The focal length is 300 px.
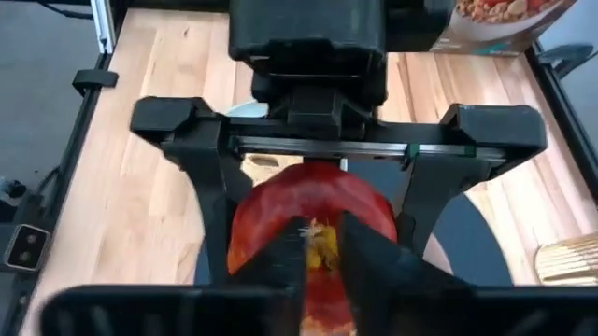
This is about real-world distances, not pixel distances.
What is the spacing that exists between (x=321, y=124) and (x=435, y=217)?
0.064 metres

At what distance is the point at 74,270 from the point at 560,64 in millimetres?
803

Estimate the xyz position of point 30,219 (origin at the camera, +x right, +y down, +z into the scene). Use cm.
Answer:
(-29.1, 5.5, 32.7)

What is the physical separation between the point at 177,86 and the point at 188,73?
0.098 ft

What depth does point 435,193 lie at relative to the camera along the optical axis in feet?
0.425

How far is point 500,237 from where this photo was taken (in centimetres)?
39.9

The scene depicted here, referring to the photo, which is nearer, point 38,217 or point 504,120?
point 504,120

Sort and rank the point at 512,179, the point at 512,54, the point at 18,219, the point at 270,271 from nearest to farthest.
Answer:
the point at 270,271, the point at 18,219, the point at 512,179, the point at 512,54

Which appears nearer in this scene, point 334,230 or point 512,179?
point 334,230

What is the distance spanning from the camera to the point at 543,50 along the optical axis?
52.9cm

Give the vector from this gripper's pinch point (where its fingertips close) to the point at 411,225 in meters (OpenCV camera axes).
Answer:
(0.039, 0.006, 0.021)

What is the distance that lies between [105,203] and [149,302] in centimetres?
41.0

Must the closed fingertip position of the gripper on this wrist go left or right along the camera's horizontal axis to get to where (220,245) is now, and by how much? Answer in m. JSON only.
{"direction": "left", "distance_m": 0.047}

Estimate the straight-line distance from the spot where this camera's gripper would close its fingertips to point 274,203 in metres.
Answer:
0.023

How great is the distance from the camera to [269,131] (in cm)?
15.1

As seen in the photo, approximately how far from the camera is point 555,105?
1.628 feet

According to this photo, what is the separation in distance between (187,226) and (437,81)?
454 millimetres

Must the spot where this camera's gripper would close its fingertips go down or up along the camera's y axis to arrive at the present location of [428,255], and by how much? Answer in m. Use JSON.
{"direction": "down", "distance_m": 0.075}

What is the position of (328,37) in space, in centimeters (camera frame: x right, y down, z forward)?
(0.9, -4.0, 9.0)

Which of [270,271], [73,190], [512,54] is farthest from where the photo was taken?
[512,54]

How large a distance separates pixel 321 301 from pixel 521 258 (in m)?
0.408

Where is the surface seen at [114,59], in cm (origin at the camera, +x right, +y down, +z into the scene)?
(-28.9, -17.5, 47.5)

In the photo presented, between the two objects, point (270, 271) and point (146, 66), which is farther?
point (146, 66)

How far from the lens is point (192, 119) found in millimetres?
145

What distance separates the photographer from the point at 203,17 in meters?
0.530

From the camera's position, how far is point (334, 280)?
10.4 cm

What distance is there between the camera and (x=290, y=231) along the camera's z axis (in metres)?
0.087
